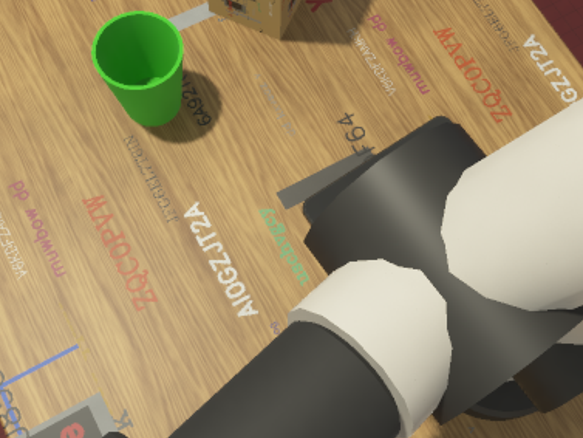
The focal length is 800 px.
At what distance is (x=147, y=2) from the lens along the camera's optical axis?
726mm

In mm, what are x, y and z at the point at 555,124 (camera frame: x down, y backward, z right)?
(-35, -292, 99)

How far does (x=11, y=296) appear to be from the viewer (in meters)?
0.637

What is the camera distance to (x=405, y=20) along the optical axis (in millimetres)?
727

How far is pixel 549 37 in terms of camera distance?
0.726 m

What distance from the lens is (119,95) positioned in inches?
24.55

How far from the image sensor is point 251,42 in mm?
715

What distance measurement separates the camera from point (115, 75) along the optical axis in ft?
2.156

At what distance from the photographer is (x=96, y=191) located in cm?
66.6

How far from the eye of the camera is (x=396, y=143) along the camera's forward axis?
2.225 ft
